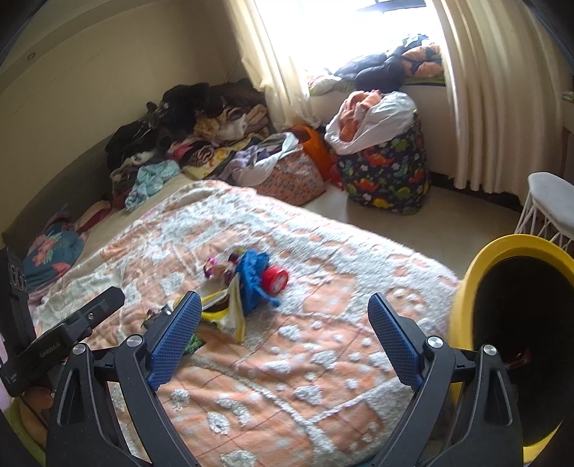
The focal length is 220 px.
Which is nearer to us in this shot, the smooth yellow-rimmed bin located at column 467, row 287 or pixel column 454, row 115? The smooth yellow-rimmed bin located at column 467, row 287
The dinosaur-print fabric hamper located at column 388, row 175 — depth? 0.928 meters
Tell me the distance between the camera and pixel column 111, row 295. 0.131 meters
